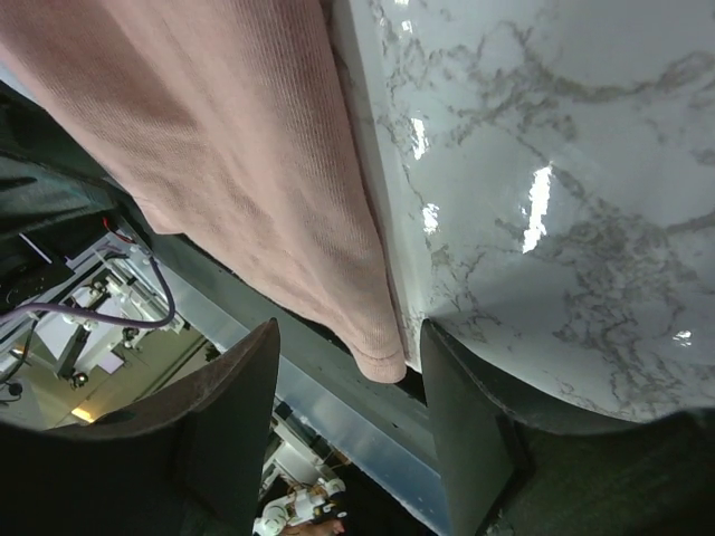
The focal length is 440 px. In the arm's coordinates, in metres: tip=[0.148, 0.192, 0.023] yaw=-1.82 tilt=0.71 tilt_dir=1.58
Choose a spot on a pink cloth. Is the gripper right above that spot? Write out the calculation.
Pink cloth: pixel (207, 103)
Spot straight below the gripper: (356, 322)
Gap right in the image: about -0.045 m
Gap up in the image: about 0.069 m
Image right, in the arm's axes = (cos(yaw), sin(yaw)) = (cos(-1.82), sin(-1.82)) = (-0.247, -0.969)
Image up, in the arm's axes = (-sin(yaw), cos(yaw)) = (0.969, -0.247)
Move = gap right * image right + gap up * image up = -0.045 * (-0.247, -0.969) + 0.069 * (0.969, -0.247) = (0.078, 0.027) m
New position = tip + move = (0.148, 0.192) + (0.078, 0.027) = (0.226, 0.219) m
Distance to move = sqrt(0.078^2 + 0.027^2) = 0.083 m
Lined up (within 0.02 m)? 0.083 >= 0.02, so no
